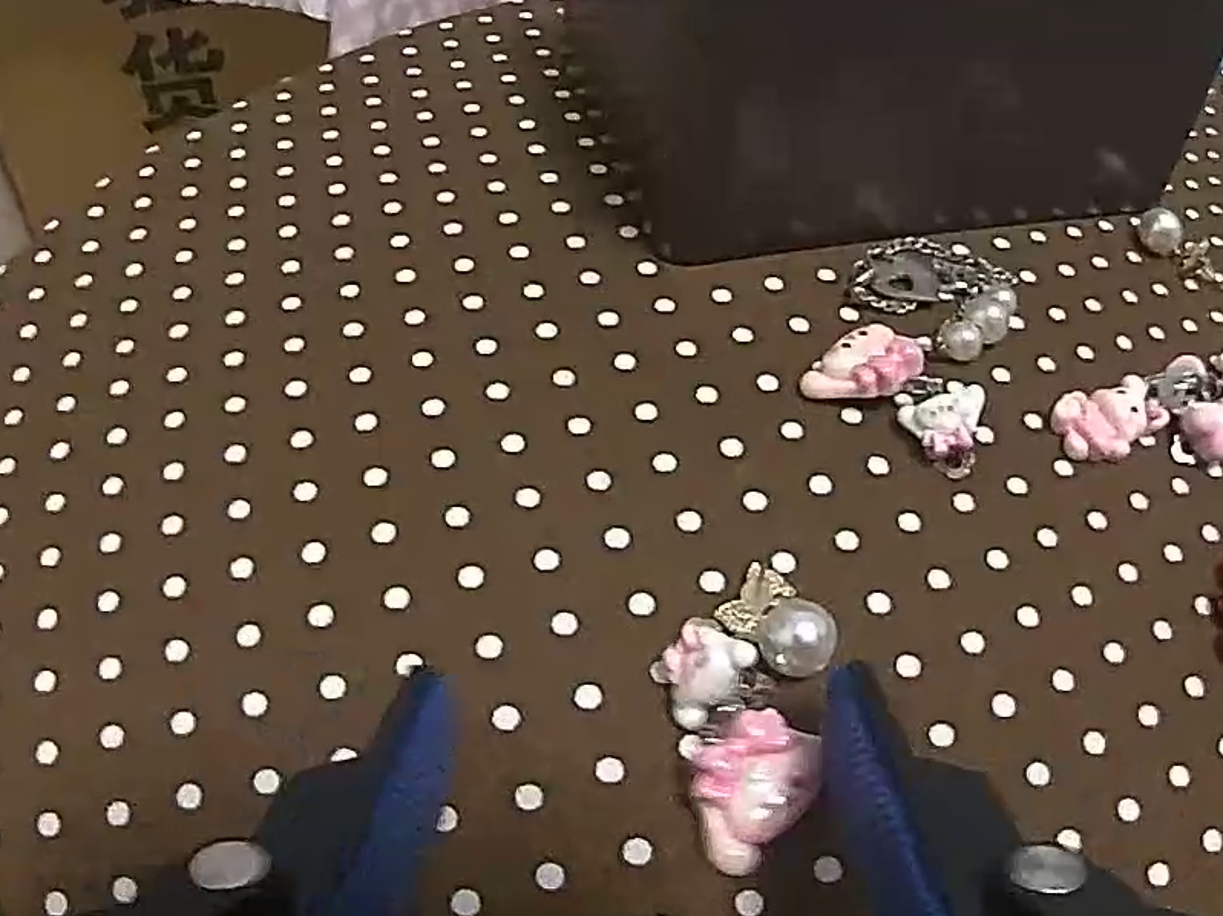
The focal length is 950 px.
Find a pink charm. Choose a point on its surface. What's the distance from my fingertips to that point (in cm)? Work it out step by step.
Where the fingertips would meet: pixel (646, 698), depth ≈ 13.1 cm
Pink charm: pixel (868, 360), depth ≈ 16.6 cm
Forward = object depth - fingertip depth = 16.6 - 13.1 = 3.5 cm
Right of the fingertips ≈ 4.0 cm
Down from the fingertips ≈ -5.1 cm
Straight-line distance = √(forward² + right² + down²) = √(3.5² + 4.0² + (-5.1)²) = 7.4 cm
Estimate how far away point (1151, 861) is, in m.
0.12
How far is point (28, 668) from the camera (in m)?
0.12
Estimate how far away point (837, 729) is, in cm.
10.6
